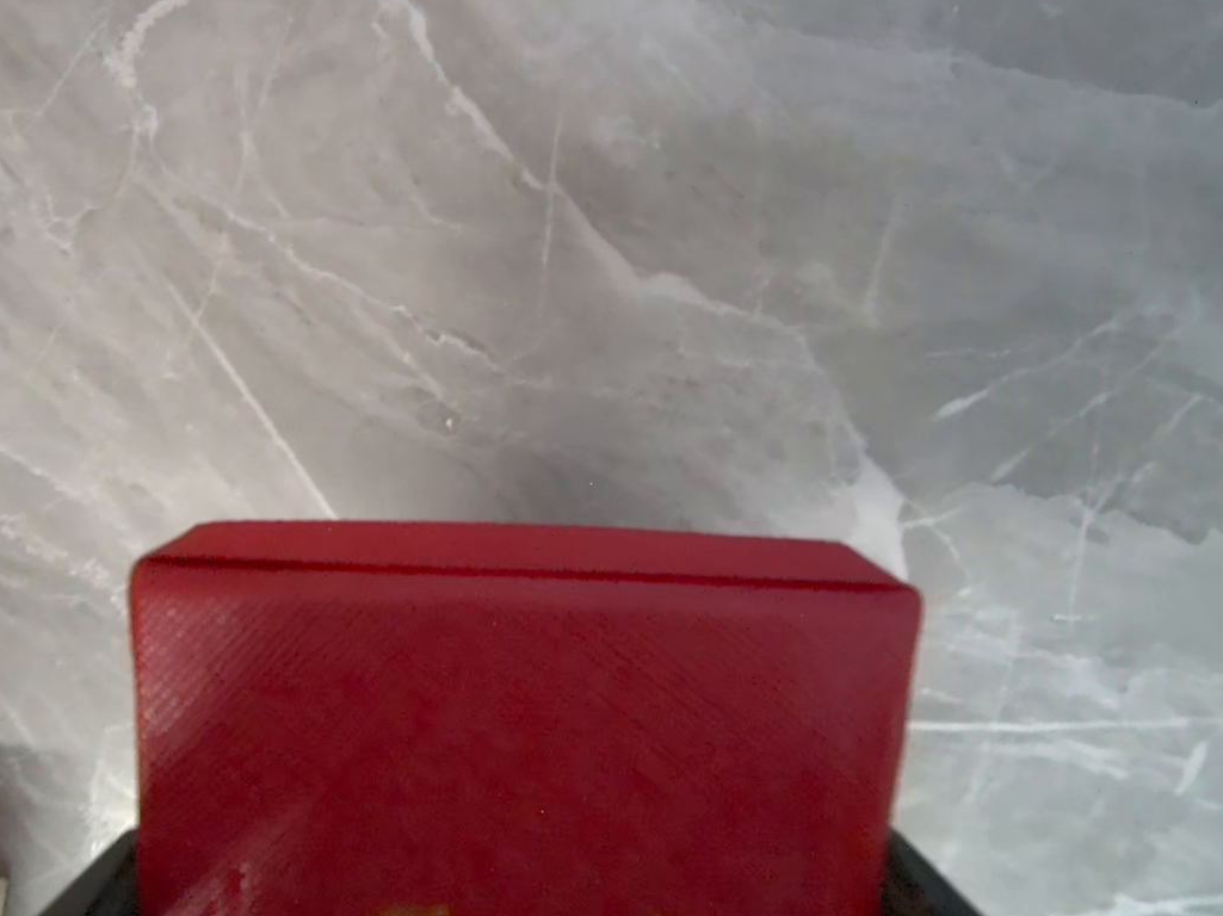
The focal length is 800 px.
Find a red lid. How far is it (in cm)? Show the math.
Pixel: (522, 707)
Endpoints: (137, 834), (890, 834)
Span in pixels = 890 - 137 = 753 px
Physical span: about 8.0 cm
Distance = focal length * physical span / span in pixels = 800 * 8.0 / 753 = 8.5 cm
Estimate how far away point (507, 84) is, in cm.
16.5
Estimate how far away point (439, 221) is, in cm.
16.6
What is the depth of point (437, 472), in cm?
16.8
